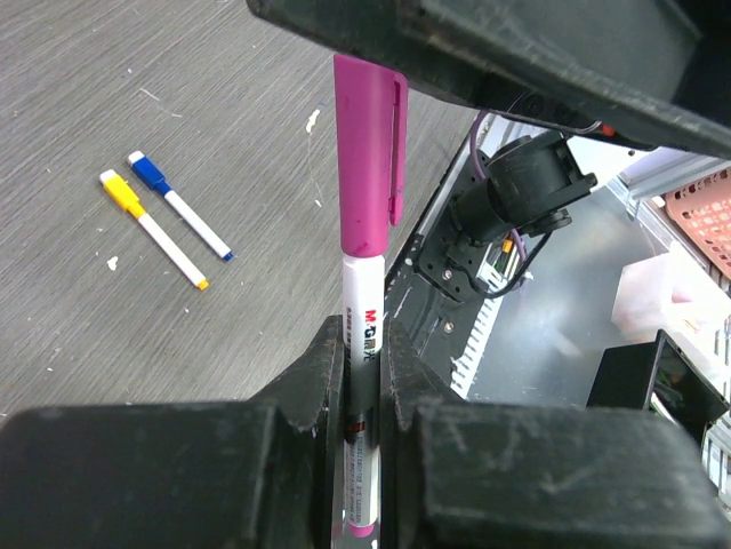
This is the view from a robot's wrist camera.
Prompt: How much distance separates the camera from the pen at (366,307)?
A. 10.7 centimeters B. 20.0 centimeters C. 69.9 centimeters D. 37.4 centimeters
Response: A.

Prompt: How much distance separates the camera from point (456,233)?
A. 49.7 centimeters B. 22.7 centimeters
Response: A.

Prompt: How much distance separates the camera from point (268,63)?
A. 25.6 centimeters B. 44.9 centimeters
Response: B.

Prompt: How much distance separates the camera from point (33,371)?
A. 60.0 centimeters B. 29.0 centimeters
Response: B.

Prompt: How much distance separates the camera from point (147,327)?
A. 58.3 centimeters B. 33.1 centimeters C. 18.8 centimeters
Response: B.

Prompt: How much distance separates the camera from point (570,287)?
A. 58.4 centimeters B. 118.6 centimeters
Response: A.

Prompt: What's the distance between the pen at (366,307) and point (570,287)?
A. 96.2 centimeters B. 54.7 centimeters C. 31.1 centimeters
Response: B.

